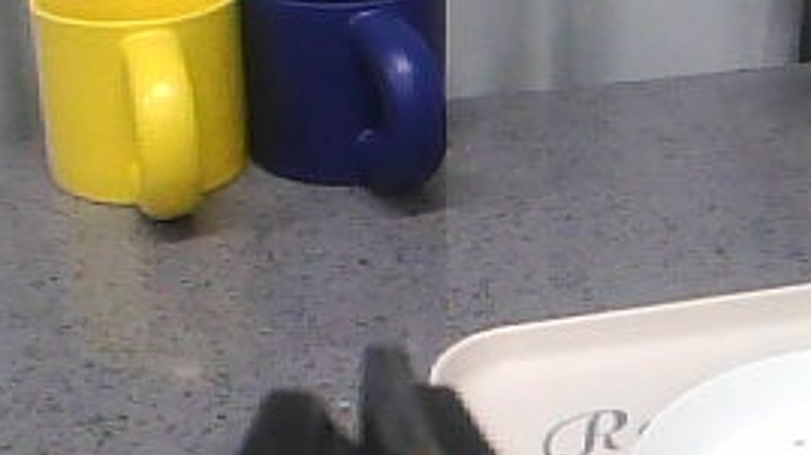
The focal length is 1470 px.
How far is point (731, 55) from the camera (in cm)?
73.7
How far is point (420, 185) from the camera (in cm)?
62.5
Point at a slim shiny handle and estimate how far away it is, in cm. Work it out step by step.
Location: (152, 52)
Endpoints: (153, 30), (172, 219)
Size in the image = √((172 − 153)² + (219 − 30)²) = 190 px
Physical size ≈ 7.5 cm
Depth = focal length × physical size / size in the image = 1470 × 7.5 / 190 = 58.0 cm
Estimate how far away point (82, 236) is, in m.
0.591
